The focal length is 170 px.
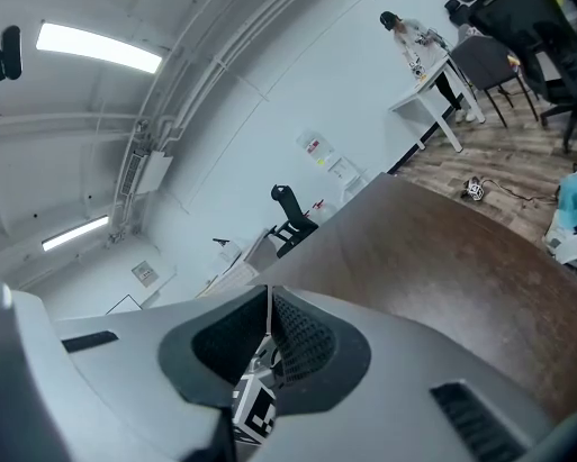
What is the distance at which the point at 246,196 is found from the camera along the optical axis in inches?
102.51

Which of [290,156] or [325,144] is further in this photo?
[290,156]

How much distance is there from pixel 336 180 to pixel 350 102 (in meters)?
1.059

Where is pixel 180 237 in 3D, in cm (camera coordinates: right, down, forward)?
(-233.4, 20.2, 330.9)

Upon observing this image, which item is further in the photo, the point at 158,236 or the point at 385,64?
the point at 158,236

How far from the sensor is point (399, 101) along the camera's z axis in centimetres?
136.7

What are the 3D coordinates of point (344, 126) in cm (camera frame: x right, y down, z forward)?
(76.7, -134.2, 194.0)

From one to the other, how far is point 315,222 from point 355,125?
4.565ft

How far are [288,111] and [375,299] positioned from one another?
7.946ft

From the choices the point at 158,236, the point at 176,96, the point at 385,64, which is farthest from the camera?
the point at 158,236

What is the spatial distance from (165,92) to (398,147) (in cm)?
332.3

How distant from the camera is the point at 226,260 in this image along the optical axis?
219.8cm

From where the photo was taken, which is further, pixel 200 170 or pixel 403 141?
pixel 200 170

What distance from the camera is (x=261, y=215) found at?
2.686m

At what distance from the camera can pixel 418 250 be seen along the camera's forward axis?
274mm

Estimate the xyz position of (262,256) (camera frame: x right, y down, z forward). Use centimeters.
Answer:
(-35.5, 36.3, 235.5)

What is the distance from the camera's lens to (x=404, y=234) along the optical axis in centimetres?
32.9

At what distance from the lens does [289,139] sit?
213.8 centimetres

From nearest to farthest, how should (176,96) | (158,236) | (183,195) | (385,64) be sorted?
(385,64)
(176,96)
(183,195)
(158,236)

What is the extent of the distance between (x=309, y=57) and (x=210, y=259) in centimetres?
390.1

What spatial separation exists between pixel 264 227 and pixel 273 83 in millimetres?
2193

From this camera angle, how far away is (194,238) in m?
3.225

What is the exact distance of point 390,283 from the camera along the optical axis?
0.280m
